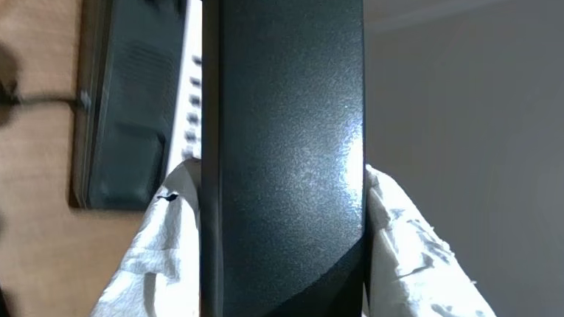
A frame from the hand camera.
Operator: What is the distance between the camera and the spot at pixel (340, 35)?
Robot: I'd estimate 10.0cm.
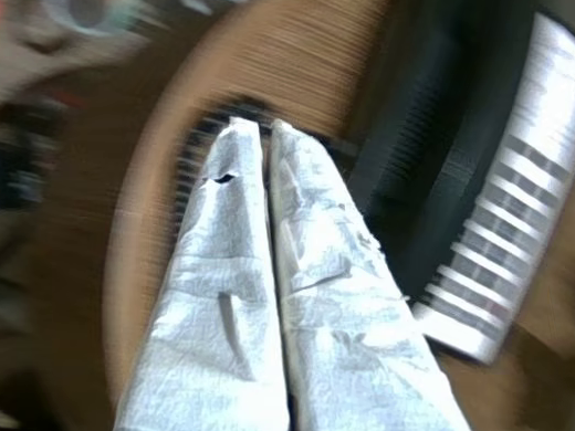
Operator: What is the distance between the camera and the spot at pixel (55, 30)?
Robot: I'd estimate 90.9cm.
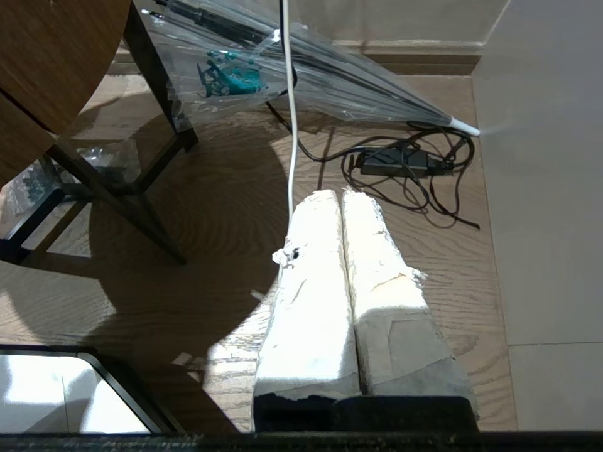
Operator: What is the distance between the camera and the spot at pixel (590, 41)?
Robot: I'd estimate 44.2cm.
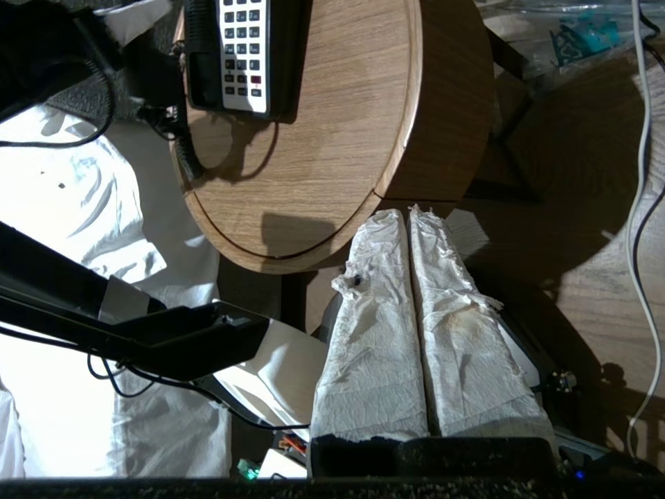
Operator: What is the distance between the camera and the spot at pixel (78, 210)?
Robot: I'd estimate 84.8cm.
